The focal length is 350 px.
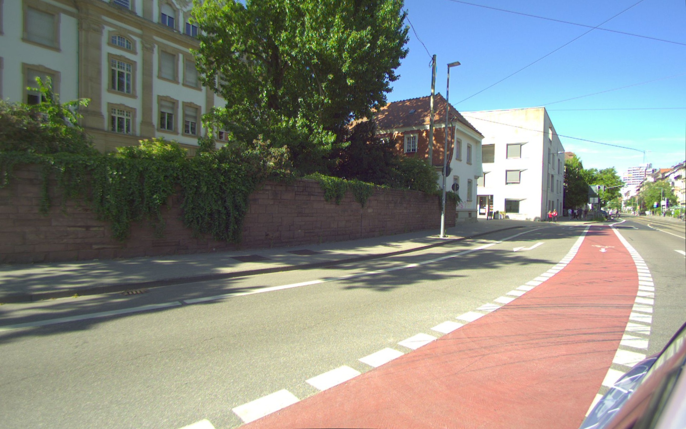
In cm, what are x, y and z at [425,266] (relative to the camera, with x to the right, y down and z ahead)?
(237, 148, 969)

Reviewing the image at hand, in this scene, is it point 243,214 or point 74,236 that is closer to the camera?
point 74,236

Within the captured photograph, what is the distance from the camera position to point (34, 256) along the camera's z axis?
326 inches

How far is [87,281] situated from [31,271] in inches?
64.4

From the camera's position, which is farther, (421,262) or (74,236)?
(421,262)

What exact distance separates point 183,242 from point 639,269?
12.4m

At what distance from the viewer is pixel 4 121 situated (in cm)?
838

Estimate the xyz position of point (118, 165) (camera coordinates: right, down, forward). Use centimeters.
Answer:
(-561, -110, 904)

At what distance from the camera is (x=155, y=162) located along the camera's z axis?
9626mm

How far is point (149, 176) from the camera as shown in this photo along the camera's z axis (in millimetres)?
9483

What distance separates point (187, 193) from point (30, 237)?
3.55m

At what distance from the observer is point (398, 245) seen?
1392 centimetres

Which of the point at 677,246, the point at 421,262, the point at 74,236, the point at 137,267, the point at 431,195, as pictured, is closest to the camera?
the point at 137,267

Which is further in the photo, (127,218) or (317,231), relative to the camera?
(317,231)

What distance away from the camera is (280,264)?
30.4 ft

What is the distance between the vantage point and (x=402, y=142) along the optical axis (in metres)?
30.0

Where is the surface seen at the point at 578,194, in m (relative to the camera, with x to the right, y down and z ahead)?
(46.82, -2.96, 69.04)

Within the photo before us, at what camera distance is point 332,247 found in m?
12.5

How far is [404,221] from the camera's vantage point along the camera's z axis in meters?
19.6

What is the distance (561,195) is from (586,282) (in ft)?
202

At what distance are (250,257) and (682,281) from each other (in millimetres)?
10266

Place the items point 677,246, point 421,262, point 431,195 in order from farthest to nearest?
point 431,195
point 677,246
point 421,262

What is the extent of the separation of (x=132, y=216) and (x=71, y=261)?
1.63 meters
